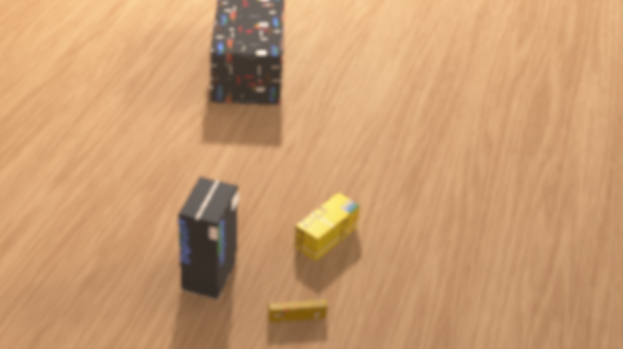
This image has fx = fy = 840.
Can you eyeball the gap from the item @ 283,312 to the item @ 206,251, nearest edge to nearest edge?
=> 1.8 inches
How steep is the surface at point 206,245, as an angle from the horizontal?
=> 90°
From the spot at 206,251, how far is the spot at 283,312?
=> 3.3 inches
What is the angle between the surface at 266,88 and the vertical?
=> 0°
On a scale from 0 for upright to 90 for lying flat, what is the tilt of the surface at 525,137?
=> 90°
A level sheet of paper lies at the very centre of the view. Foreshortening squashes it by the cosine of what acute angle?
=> 50°
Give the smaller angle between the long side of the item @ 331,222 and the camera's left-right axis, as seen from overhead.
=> 50°
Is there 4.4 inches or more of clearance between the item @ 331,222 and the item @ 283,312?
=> no
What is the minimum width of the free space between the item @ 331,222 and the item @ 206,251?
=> 2.2 inches
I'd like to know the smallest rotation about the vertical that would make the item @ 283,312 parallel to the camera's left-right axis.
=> 10°
